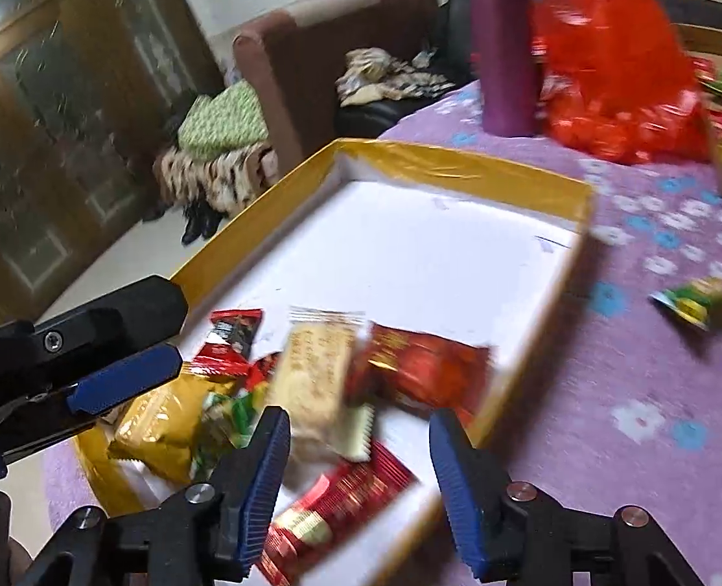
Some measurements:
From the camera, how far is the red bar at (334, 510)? It's roughly 0.155m from the lens.
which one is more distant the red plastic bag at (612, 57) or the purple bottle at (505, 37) I think the purple bottle.
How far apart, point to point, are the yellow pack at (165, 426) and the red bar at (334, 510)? Somewhere around 0.103m.
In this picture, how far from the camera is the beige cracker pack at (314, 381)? 0.186m, roughly.
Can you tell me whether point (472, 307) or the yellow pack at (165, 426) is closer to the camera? The closer one is the yellow pack at (165, 426).
